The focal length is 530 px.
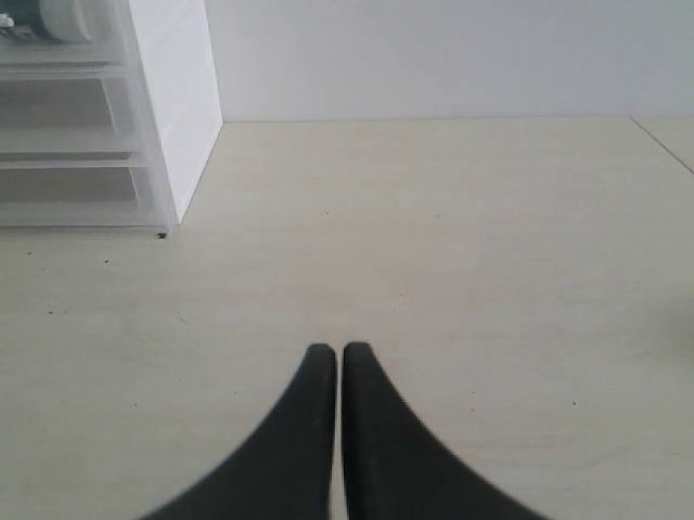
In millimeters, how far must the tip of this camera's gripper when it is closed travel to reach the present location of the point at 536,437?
230

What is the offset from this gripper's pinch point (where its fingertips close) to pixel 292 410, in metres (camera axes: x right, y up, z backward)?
(-0.008, 0.004, 0.034)

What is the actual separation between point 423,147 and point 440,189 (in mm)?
97

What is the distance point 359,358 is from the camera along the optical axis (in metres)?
0.109

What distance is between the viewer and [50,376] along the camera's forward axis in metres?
0.346

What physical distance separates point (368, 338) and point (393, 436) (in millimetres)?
292

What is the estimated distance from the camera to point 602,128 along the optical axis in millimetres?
652

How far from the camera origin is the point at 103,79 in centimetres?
39.8

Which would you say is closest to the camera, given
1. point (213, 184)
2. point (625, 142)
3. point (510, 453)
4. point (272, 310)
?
point (510, 453)

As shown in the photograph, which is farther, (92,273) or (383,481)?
(92,273)

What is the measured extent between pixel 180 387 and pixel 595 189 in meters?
0.427

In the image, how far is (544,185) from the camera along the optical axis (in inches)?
21.29

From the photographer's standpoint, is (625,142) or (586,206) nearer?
(586,206)

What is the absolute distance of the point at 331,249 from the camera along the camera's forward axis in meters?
0.455

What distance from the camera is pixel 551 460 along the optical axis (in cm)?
29.3

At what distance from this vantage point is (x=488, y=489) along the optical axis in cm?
6.7

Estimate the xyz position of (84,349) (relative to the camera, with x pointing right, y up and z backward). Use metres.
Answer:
(-0.177, -0.076, -0.365)

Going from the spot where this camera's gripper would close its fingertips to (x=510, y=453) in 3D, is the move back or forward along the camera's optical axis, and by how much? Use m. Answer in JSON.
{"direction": "forward", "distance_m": 0.177}

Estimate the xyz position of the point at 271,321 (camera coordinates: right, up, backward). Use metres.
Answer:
(-0.053, -0.060, -0.384)

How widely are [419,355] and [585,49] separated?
1.495ft

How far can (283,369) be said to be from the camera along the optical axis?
34.7 centimetres

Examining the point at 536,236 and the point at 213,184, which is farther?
the point at 213,184

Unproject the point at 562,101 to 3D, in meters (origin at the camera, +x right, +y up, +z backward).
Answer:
(0.264, 0.166, -0.656)

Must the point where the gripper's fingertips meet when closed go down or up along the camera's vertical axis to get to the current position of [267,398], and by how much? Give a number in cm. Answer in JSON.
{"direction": "down", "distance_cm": 6.7}

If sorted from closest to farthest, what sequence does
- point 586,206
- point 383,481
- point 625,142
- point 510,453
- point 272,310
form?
point 383,481
point 510,453
point 272,310
point 586,206
point 625,142

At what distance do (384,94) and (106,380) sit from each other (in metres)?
0.452

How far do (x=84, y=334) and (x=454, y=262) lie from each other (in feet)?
0.929
